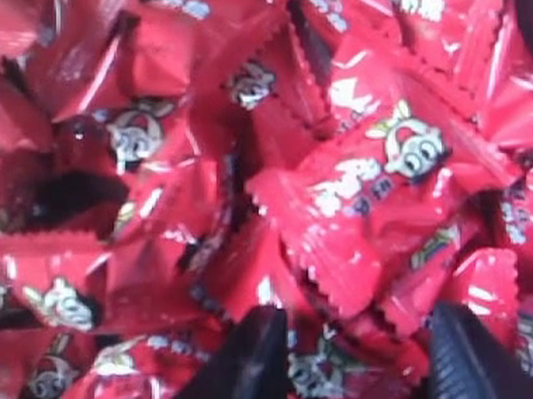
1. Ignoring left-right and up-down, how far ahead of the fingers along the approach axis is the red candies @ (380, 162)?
1.6 cm in the pointing direction.
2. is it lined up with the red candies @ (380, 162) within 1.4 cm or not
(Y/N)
N
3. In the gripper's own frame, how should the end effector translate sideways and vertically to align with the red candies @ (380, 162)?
It's 0.4 cm to the right and 2.9 cm up.
